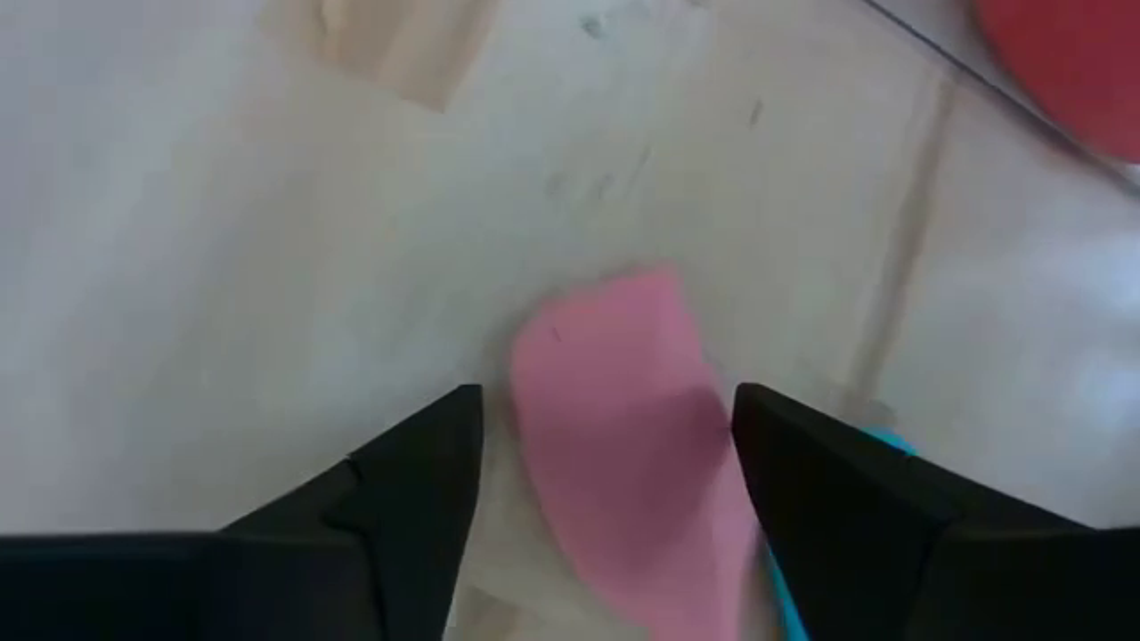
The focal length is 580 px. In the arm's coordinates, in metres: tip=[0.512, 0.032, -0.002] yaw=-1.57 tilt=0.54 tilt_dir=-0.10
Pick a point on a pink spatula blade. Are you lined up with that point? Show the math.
Pink spatula blade: pixel (615, 446)
Going straight down, the gripper lands at: (623, 415)
Gap right in the image ≈ -0.002 m
Gap up in the image ≈ -0.006 m
Image right, in the arm's axes = (cos(yaw), sin(yaw)) = (cos(-1.57), sin(-1.57)) = (0.001, -1.000)
Image up, in the arm's axes = (-sin(yaw), cos(yaw)) = (1.000, 0.001)
Move = gap right · image right + gap up · image up = -0.002 · (0.001, -1.000) + (-0.006) · (1.000, 0.001) = (-0.006, 0.002) m
New position = tip + move = (0.512, 0.032) + (-0.006, 0.002) = (0.506, 0.034) m
Length of the move = √((-0.006)² + 0.002²) = 0.006 m
Lined up (within 0.02 m)? 0.006 < 0.02, so yes
